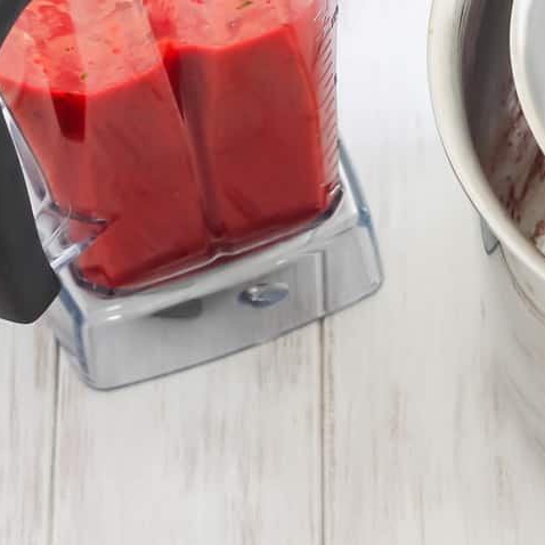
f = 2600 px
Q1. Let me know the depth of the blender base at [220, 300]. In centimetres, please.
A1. 98.6 cm

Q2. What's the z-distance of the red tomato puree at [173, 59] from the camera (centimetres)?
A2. 89.0 cm

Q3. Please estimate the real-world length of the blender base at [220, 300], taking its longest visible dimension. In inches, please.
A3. 4.9 in

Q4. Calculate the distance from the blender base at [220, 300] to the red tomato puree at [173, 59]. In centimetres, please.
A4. 13.3 cm

